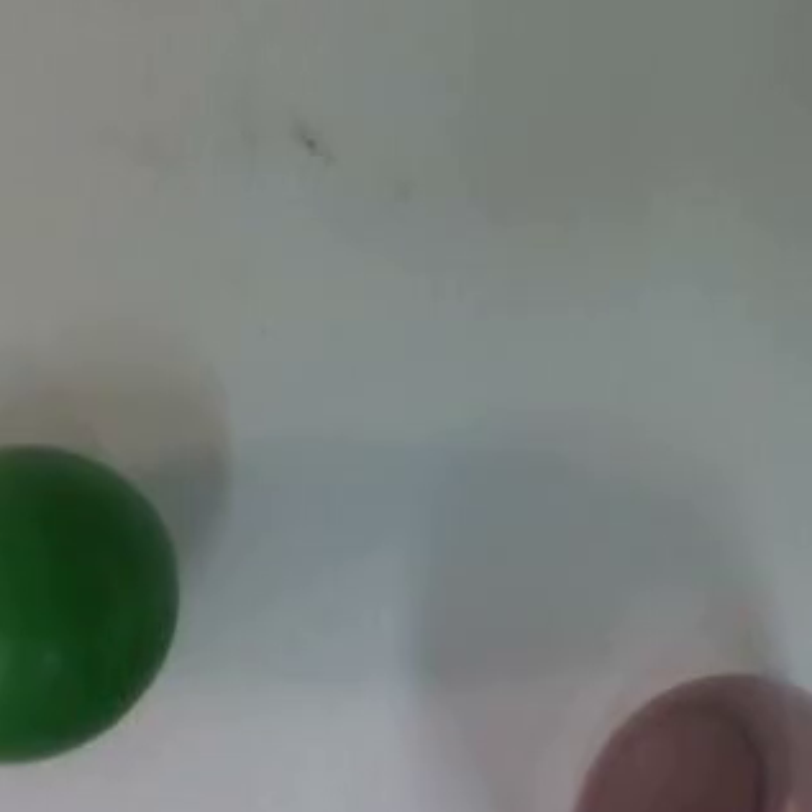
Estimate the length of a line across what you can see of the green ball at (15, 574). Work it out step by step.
Actual span ≈ 4.2 cm
Endpoints: (15, 446), (15, 762)
Span in the image = 762 - 446 = 316 px
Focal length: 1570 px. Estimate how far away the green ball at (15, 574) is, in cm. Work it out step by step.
Depth = focal length * actual span / span in the image = 1570 * 4.2 / 316 = 20.9 cm
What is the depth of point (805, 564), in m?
0.314
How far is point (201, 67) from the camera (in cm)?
24.8
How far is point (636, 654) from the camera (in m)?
0.298
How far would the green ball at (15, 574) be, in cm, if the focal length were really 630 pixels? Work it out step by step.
Depth = focal length * actual span / span in the image = 630 * 4.2 / 316 = 8.4 cm
